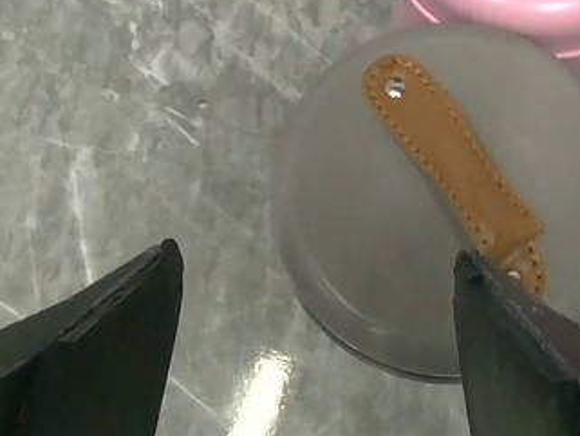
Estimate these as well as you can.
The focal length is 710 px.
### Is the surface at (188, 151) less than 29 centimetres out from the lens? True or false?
false

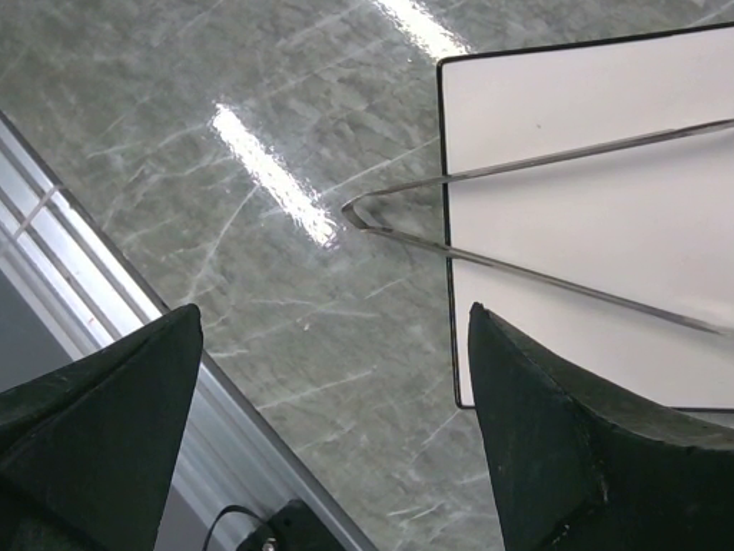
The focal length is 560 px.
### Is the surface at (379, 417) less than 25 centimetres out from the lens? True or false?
false

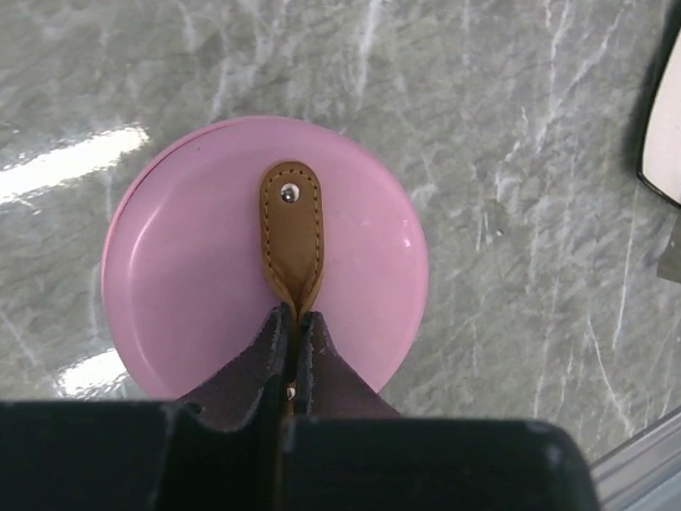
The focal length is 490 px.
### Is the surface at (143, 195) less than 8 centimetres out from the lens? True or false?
false

